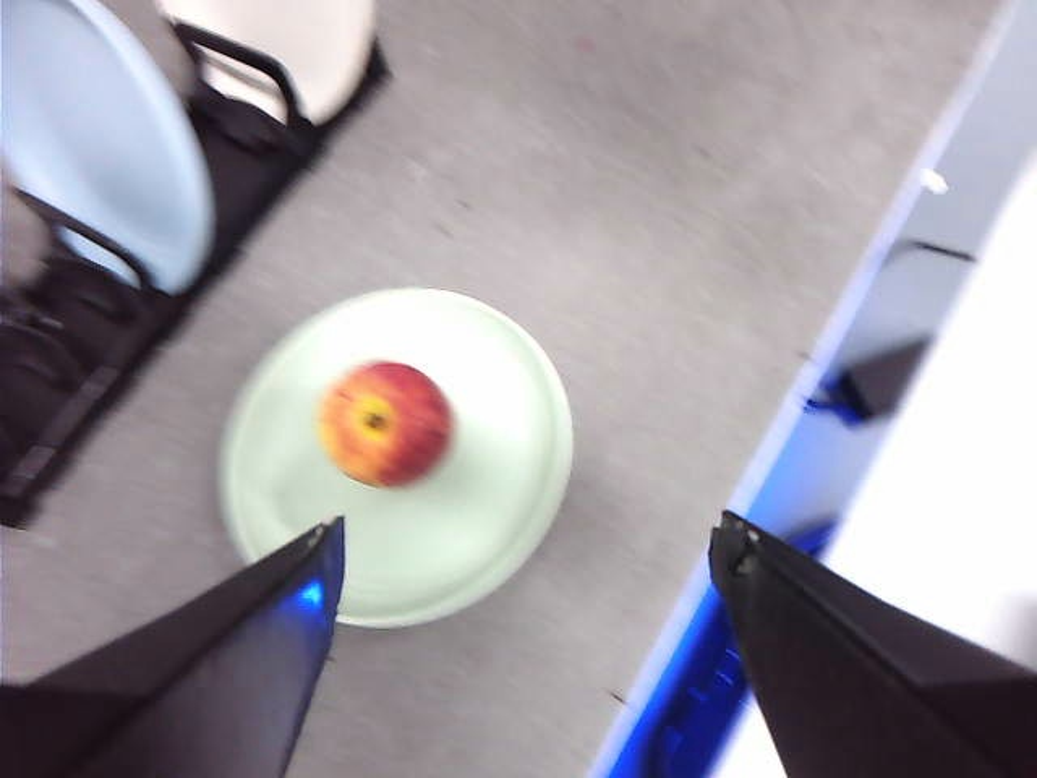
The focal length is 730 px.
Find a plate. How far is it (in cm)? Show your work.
Position in the image: (486, 487)
Edge pixels: (262, 363), (538, 545)
Span in the image = sqrt((538 - 262)**2 + (545 - 363)**2) = 331 px
Real span ~ 20.2 cm
Distance from the camera = focal length * real span / span in the image = 730 * 20.2 / 331 = 44.5 cm
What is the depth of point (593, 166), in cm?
50.6
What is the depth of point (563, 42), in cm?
55.0
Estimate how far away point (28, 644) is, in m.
0.434
